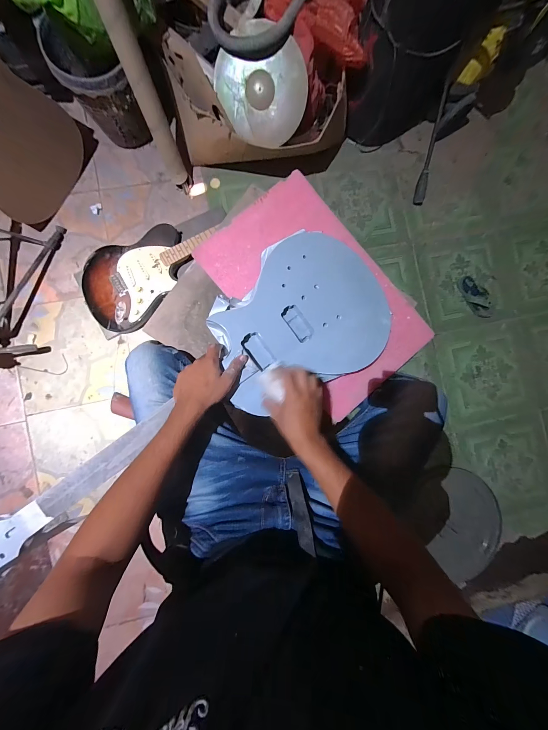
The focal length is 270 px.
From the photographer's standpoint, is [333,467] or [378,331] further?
[378,331]

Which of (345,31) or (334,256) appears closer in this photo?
(334,256)

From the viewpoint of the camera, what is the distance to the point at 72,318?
1.003 m

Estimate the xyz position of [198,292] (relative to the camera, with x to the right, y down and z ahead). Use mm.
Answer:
(-179, -173, 635)

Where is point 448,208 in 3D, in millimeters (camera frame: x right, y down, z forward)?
(718, -644, 1099)

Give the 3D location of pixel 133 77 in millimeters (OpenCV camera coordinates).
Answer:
(-390, -798, 743)

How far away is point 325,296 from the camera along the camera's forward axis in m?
0.576

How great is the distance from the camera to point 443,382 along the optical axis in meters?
1.089

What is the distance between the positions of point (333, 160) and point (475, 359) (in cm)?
101.1

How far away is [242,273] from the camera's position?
2.096 ft

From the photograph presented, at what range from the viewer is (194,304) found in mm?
639

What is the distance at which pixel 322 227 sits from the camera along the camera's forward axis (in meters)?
0.644

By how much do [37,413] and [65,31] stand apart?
120.6cm

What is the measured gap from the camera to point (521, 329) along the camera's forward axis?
1109 mm

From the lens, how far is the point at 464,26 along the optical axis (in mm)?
806

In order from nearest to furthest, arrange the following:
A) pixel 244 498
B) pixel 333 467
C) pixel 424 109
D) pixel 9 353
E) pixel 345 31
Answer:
pixel 333 467
pixel 244 498
pixel 345 31
pixel 9 353
pixel 424 109

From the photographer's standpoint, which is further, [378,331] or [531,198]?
[531,198]

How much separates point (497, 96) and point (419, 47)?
587 millimetres

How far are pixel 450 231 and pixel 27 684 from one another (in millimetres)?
1518

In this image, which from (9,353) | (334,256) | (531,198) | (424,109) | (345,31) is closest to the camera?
(334,256)

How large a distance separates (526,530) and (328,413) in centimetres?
118.1

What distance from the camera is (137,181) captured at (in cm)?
102.0

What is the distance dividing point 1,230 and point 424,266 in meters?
1.611
